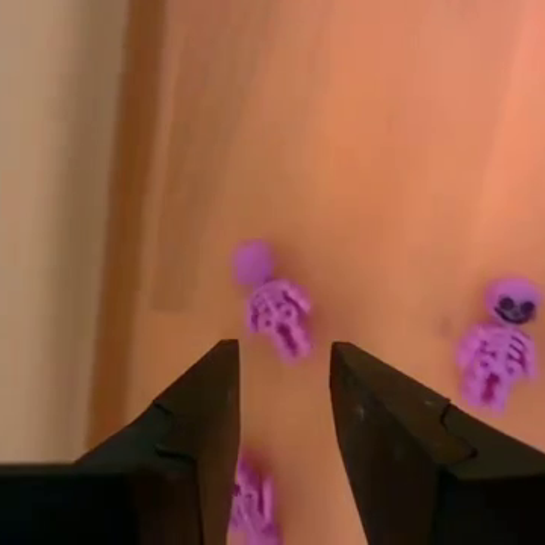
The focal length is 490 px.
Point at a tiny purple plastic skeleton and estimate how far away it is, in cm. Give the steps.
Pixel: (495, 358)
Opposite edges: (495, 409), (500, 280)
Apparent span = √((500 − 495)² + (409 − 280)²) = 129 px
Physical span ≈ 3.3 cm
Depth = focal length × physical span ÷ apparent span = 490 × 3.3 ÷ 129 = 12.5 cm
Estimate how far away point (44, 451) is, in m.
0.137
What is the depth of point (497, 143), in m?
0.125
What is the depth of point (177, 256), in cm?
14.9
